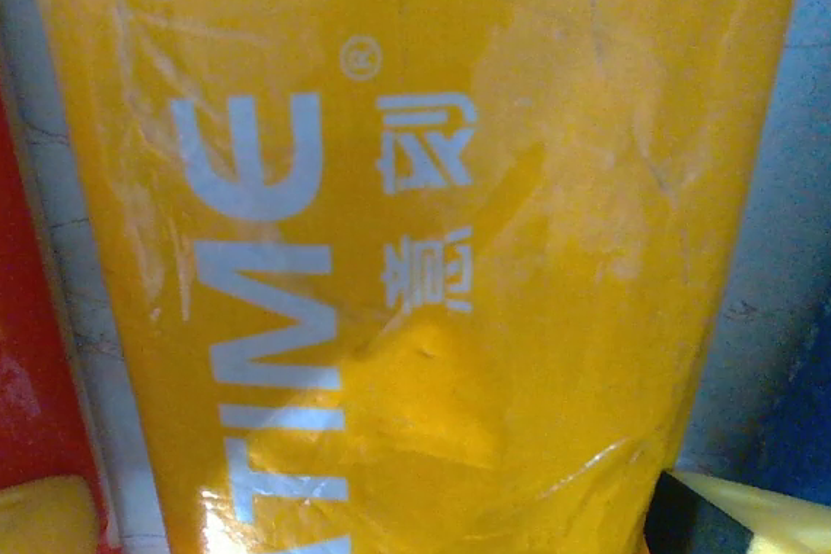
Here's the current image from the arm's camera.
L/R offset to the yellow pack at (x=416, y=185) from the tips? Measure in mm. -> Right 5 millimeters
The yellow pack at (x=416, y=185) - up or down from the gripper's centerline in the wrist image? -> Up
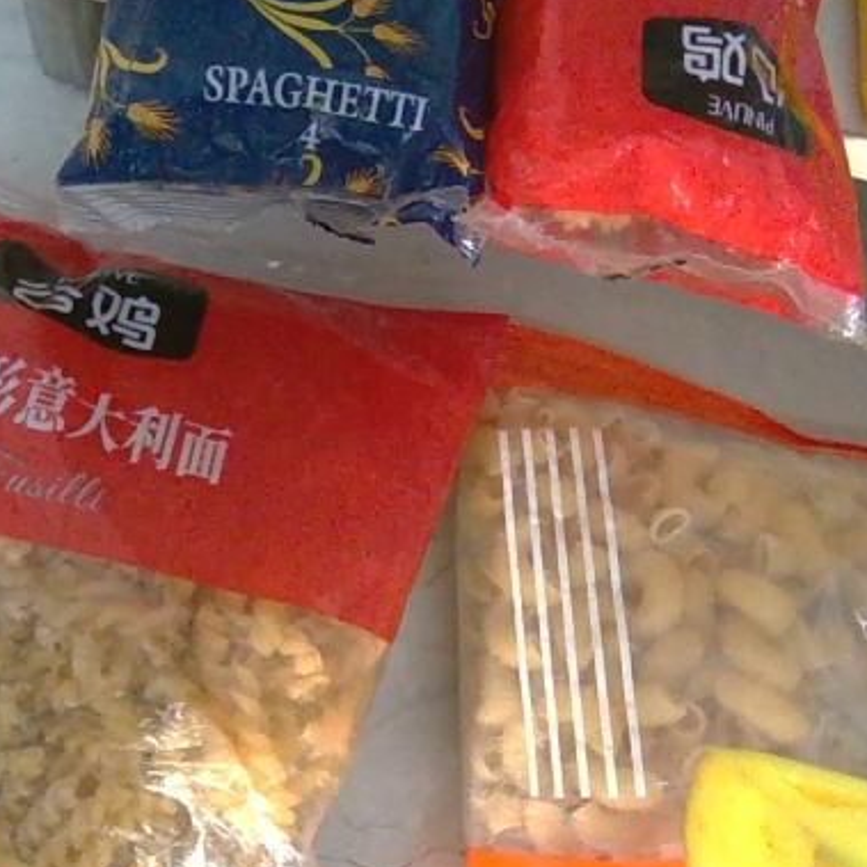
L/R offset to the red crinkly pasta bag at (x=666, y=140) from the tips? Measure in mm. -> Right 60 millimeters
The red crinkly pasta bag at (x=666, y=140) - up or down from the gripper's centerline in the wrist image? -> Up
